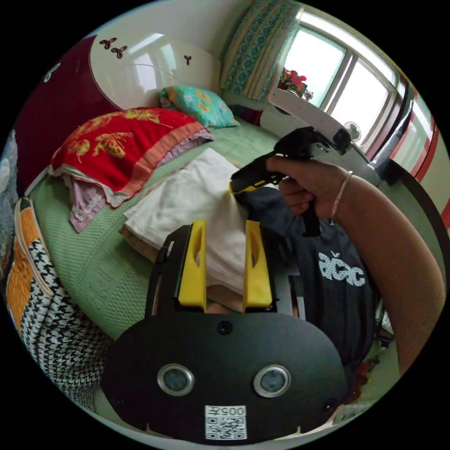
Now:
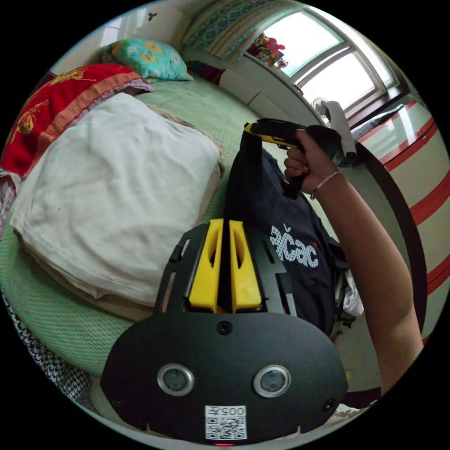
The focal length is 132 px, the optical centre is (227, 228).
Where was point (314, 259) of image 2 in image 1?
[360, 279]
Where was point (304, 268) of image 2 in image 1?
[350, 287]
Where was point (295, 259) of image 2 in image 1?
[344, 279]
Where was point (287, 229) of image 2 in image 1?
[335, 255]
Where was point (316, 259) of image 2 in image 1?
[361, 279]
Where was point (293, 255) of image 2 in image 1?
[341, 275]
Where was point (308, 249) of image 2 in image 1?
[353, 270]
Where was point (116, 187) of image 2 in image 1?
[230, 219]
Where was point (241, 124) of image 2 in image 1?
hidden
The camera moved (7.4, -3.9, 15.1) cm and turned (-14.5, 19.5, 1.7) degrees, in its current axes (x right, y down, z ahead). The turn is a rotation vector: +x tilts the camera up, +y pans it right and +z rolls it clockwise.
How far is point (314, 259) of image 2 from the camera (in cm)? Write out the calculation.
Same point in image 1: (360, 279)
Lens distortion: too large to triangulate
Depth by eye ≈ 55.1 cm
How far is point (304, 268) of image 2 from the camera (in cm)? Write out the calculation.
Same point in image 1: (350, 287)
Lens distortion: too large to triangulate
Depth by eye ≈ 47.6 cm
